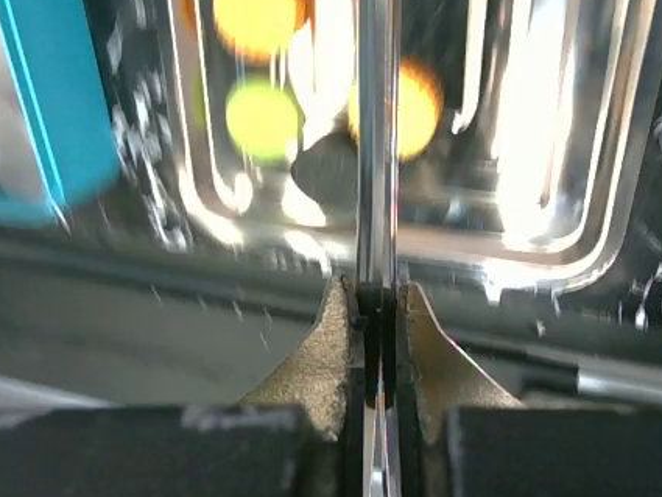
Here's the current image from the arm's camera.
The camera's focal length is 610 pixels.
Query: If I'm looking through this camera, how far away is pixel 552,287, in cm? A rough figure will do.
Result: 34
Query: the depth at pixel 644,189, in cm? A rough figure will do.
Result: 30
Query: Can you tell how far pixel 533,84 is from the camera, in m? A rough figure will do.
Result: 0.29
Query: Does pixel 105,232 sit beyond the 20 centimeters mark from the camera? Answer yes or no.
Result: yes
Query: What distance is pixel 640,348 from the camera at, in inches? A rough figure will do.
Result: 14
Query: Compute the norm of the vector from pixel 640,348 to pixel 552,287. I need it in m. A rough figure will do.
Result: 0.07
